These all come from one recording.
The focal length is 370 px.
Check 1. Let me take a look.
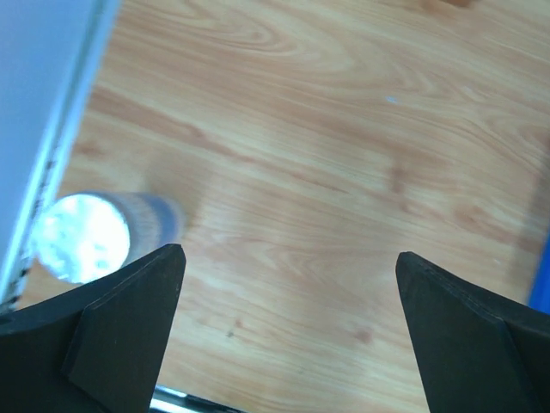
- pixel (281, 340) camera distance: 38 cm
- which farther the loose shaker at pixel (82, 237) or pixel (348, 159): pixel (348, 159)
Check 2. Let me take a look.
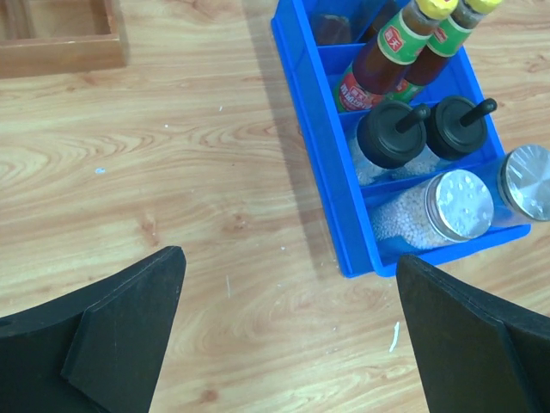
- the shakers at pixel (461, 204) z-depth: 29 cm
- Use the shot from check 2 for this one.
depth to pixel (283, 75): 46 cm
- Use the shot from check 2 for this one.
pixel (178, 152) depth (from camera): 41 cm
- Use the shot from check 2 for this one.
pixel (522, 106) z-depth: 55 cm
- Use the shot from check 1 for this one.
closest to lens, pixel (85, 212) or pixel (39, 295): pixel (85, 212)
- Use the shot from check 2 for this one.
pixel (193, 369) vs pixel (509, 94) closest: pixel (193, 369)
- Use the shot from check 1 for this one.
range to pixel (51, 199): 42 cm
